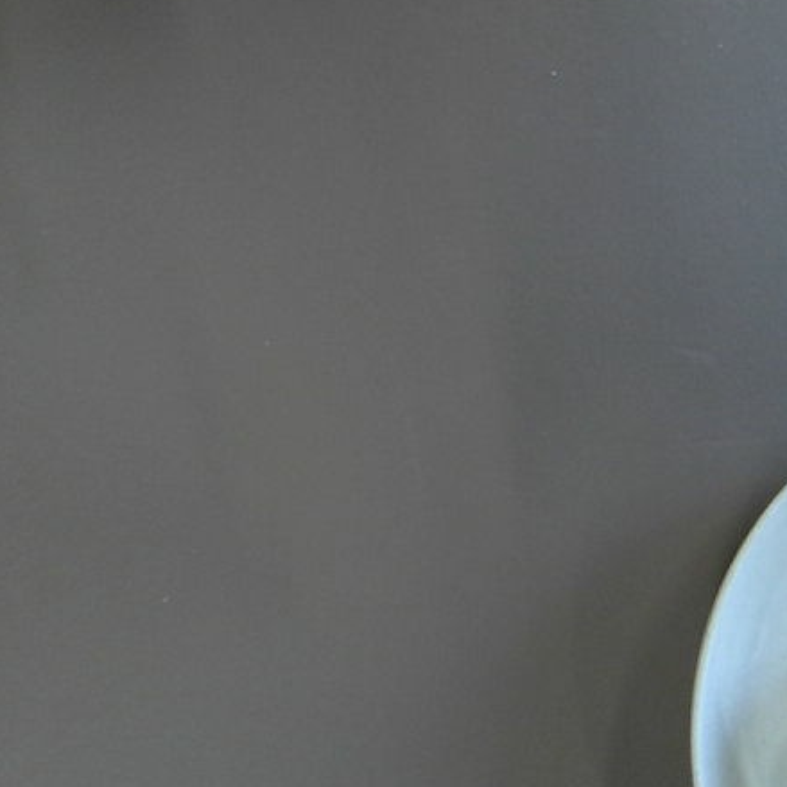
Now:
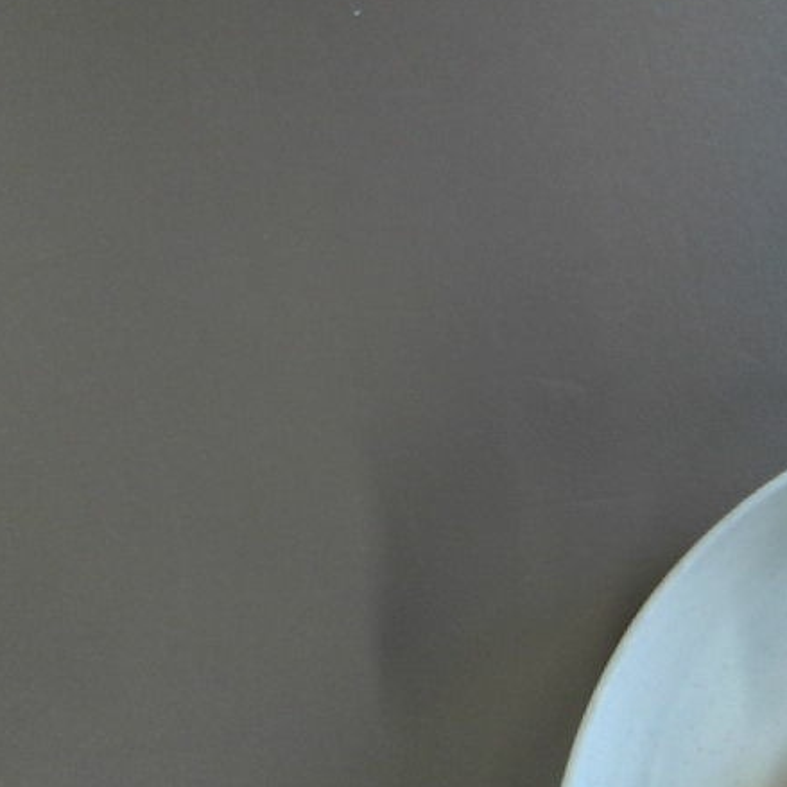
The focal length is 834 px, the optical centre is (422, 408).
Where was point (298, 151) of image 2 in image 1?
[505, 177]
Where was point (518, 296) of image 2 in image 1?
[667, 290]
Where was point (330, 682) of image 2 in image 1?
[524, 566]
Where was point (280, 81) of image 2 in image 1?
[493, 124]
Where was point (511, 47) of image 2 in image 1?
[665, 104]
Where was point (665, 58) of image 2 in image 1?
[780, 115]
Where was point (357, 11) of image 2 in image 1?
[551, 73]
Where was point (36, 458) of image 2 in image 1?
[312, 396]
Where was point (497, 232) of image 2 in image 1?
[652, 241]
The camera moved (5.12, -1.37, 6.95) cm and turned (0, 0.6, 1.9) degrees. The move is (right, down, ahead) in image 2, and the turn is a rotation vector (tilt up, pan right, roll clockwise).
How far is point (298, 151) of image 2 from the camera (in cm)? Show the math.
Same point in image 1: (505, 177)
Lens distortion: small
Corrected for the turn = (505, 177) rotated by (0, -0.6, -1.9) degrees = (488, 175)
Parallax in x = 488 - 298 = 190 px
Pixels from centre = 488 - 422 = 66 px
Depth = (focal length · move right - pixels from centre · move ahead) / parallax = (834 · 5.12 - 66 · 6.95) / 190 = (4270.08 - 458.7) / 190 = 3811.38 / 190 = 20.1 cm
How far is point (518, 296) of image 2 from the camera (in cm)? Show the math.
Same point in image 1: (667, 290)
Lens distortion: small
Corrected for the turn = (667, 290) rotated by (0, -0.6, -1.9) degrees = (654, 282)
Parallax in x = 654 - 518 = 136 px
Pixels from centre = 654 - 422 = 232 px
Depth = (focal length · move right - pixels from centre · move ahead) / parallax = (834 · 5.12 - 232 · 6.95) / 136 = (4270.08 - 1612.4) / 136 = 2657.68 / 136 = 19.5 cm
